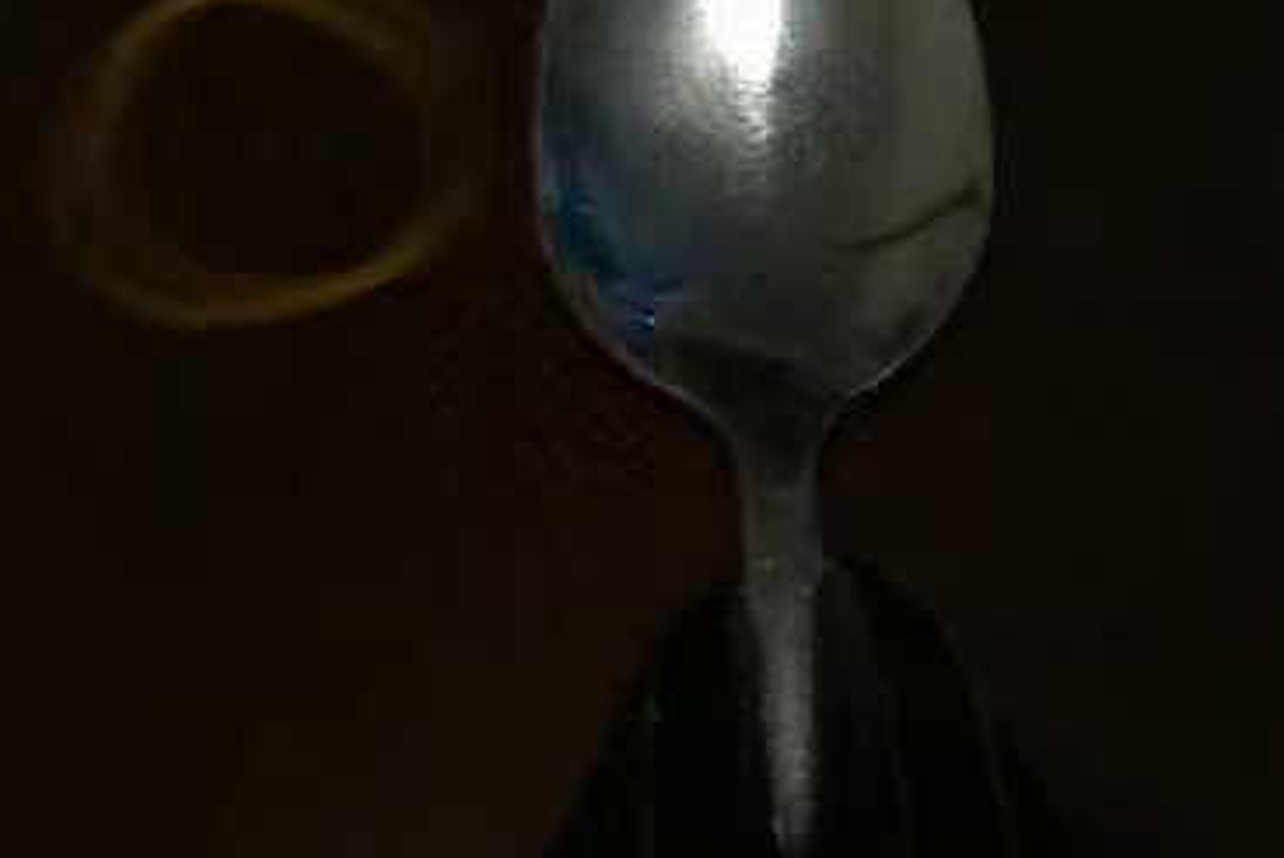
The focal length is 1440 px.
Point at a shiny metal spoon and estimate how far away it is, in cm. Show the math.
Position in the image: (760, 54)
Edge pixels: (570, 301), (972, 274)
Span in pixels = √((972 - 570)² + (301 - 274)²) = 403 px
Actual span ≈ 3.3 cm
Depth = focal length × actual span / span in pixels = 1440 × 3.3 / 403 = 11.8 cm
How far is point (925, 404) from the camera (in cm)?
11.1
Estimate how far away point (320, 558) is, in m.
0.122
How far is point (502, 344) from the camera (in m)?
0.121
